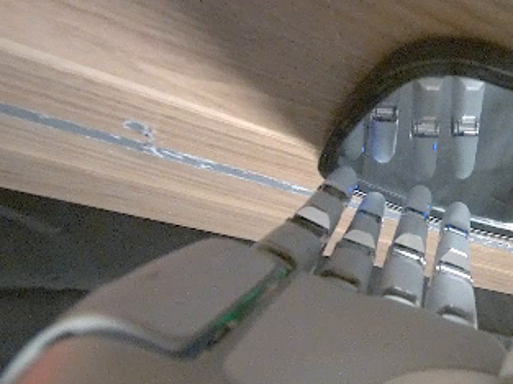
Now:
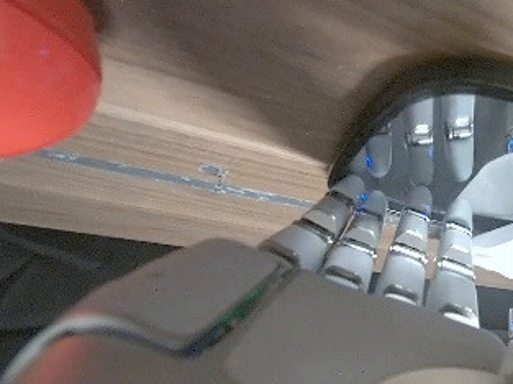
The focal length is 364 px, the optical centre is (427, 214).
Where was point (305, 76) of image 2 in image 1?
[187, 7]
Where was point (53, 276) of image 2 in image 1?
[9, 238]
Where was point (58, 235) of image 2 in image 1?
[17, 196]
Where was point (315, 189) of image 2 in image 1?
[254, 158]
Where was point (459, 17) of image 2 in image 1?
out of view
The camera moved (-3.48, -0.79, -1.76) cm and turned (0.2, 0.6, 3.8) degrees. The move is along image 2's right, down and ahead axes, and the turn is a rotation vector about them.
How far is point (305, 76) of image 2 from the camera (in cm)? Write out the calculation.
Same point in image 1: (187, 7)
Lens distortion: small, but non-square pixels can throw off triangulation
Depth by eye ≈ 12.7 cm
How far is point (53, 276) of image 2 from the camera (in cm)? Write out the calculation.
Same point in image 1: (9, 238)
Lens distortion: small
Without the rotation = (9, 238) rotated by (-0.2, -0.6, -3.8) degrees = (2, 268)
Disparity in x = 2 − 53 = -51 px
Pixels from centre = 2 − 427 = -425 px
Depth = (focal length × move right − pixels from centre × move ahead) / disparity = (364 × (-3.48) − (-425) × (-1.76)) / (-51) = (-1266.72 − 748) / (-51) = -2014.72 / (-51) = 39.5 cm
